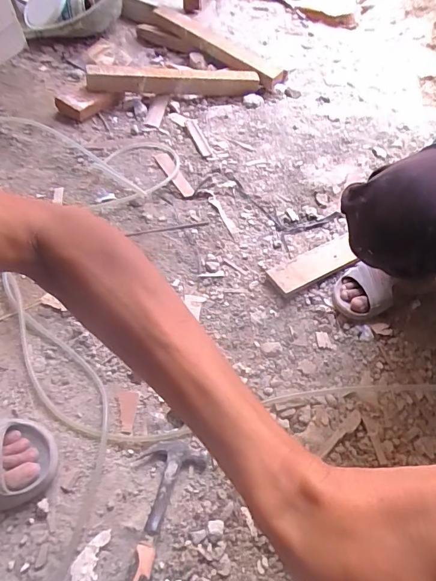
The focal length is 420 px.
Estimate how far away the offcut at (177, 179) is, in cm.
102.3
